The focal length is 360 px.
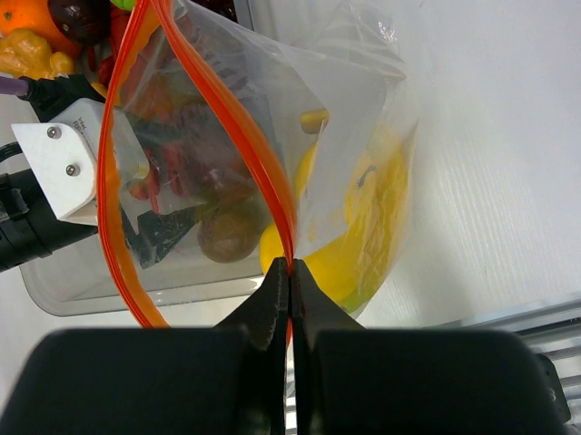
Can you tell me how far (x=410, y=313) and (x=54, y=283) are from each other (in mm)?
406

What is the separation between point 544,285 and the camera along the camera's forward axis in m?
0.34

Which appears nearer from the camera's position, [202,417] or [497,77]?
[202,417]

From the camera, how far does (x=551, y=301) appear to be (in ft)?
1.13

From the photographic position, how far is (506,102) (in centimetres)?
32.8

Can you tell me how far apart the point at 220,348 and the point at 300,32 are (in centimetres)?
38.5

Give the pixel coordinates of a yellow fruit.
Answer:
(363, 227)

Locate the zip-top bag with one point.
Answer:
(363, 109)

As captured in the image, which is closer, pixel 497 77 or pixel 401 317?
pixel 497 77

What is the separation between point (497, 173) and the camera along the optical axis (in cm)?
33.8

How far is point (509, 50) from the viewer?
321 mm

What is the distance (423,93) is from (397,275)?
0.18 metres

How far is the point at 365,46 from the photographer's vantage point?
34.8 cm

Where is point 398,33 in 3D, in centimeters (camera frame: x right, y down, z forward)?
(10.0, -18.1, 34.0)

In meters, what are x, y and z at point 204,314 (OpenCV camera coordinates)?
(-0.110, 0.115, 0.435)

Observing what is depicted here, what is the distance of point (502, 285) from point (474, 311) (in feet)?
0.12

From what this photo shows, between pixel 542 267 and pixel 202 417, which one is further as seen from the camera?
pixel 542 267

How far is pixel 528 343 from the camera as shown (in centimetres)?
35.6

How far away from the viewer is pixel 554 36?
0.31 meters
